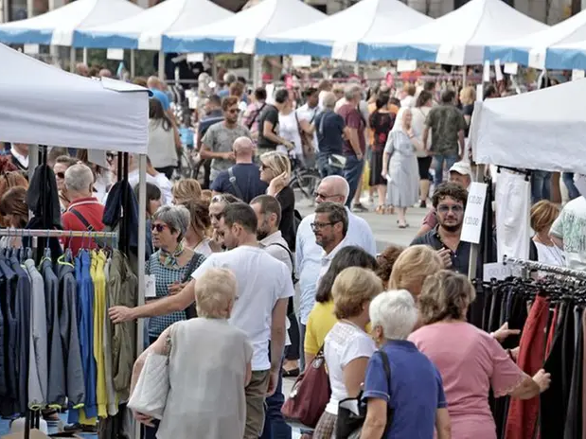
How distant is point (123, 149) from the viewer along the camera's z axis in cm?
1640

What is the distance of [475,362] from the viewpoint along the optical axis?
1308 centimetres

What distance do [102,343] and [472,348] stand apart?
14.7 ft

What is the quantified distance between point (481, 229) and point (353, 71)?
56.7 metres

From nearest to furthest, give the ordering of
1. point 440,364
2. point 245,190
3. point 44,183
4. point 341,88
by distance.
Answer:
point 440,364, point 44,183, point 245,190, point 341,88

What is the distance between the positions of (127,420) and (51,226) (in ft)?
4.74

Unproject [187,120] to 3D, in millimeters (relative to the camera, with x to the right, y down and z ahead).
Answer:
(-2216, -2086, 60825)

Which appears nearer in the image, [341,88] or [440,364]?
[440,364]

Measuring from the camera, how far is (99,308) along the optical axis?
17069mm

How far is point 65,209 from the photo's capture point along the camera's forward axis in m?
21.0

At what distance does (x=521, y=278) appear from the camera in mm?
16524

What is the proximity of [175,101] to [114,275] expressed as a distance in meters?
47.7

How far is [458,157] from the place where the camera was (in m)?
43.7

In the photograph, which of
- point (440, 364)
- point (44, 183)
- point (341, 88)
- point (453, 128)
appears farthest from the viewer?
point (341, 88)

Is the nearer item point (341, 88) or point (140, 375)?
point (140, 375)

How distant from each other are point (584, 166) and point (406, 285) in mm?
1145

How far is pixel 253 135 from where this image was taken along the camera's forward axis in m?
41.3

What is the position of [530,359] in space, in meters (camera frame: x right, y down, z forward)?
(1.27, 0.75, 15.39)

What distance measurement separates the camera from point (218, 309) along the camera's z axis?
1406 centimetres

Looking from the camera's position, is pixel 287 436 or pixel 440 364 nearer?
pixel 440 364

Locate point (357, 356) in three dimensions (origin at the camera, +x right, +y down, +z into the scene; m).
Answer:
(0.29, 0.62, 13.06)

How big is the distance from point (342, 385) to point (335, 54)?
3643cm

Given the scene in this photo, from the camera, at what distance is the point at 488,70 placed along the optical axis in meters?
45.9
